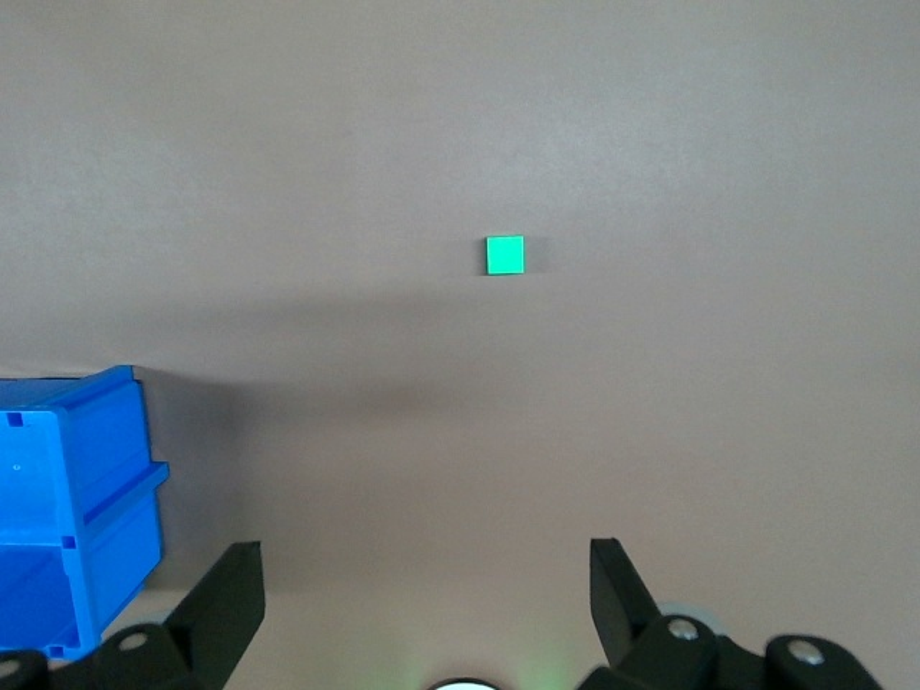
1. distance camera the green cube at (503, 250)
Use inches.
21.6 inches
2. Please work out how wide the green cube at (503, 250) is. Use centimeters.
3.7 centimeters
